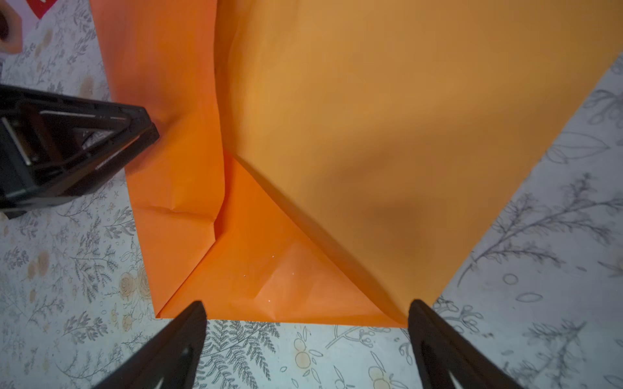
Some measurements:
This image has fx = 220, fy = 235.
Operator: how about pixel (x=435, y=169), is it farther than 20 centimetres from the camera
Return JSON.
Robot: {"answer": false}
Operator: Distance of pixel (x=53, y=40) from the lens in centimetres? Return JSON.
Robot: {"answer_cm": 41.9}
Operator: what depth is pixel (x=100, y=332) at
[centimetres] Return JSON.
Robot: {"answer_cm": 27.1}
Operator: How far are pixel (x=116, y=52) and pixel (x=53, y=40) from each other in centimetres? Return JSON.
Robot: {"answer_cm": 34.2}
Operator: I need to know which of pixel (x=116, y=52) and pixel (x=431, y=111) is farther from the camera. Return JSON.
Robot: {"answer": "pixel (x=116, y=52)"}
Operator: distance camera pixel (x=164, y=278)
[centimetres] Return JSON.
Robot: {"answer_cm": 21.6}
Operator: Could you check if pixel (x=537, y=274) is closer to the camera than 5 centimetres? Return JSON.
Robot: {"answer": false}
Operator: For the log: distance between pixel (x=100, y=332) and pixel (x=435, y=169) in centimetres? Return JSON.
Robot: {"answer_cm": 40.6}
